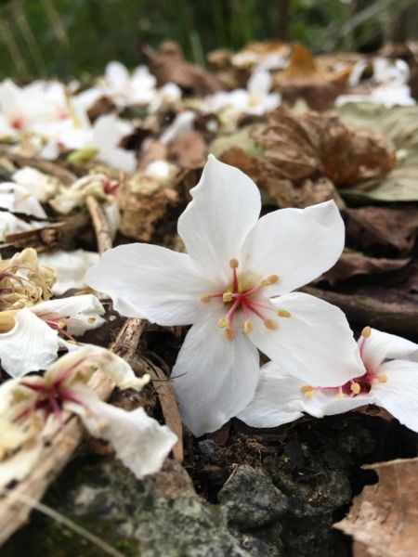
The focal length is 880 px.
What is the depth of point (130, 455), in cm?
13.6
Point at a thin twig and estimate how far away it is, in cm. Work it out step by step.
Position in the image: (70, 525)
Edge pixels: (19, 495), (124, 556)
Size in the image = √((124 - 19)² + (556 - 495)²) = 121 px
Physical size ≈ 1.8 cm
Distance = focal length · physical size / size in the image = 880 · 1.8 / 121 = 13.1 cm
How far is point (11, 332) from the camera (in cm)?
15.7
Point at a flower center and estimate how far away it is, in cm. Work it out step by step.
Position in the image: (245, 302)
Edge pixels: (205, 293), (289, 317)
Size in the image = √((289 - 205)² + (317 - 293)²) = 87 px
Physical size ≈ 1.6 cm
Distance = focal length · physical size / size in the image = 880 · 1.6 / 87 = 16.2 cm
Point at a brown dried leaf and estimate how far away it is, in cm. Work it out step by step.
Position in the image: (321, 149)
Edge pixels: (256, 138), (394, 161)
Size in the image = √((394 - 256)² + (161 - 138)²) = 140 px
Physical size ≈ 3.8 cm
Distance = focal length · physical size / size in the image = 880 · 3.8 / 140 = 23.9 cm
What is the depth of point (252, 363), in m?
0.162
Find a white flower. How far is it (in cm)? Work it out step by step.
Position in the image: (237, 295)
Edge pixels: (178, 223), (315, 382)
Size in the image = √((315 - 178)² + (382 - 223)²) = 210 px
Physical size ≈ 3.9 cm
Distance = focal length · physical size / size in the image = 880 · 3.9 / 210 = 16.3 cm
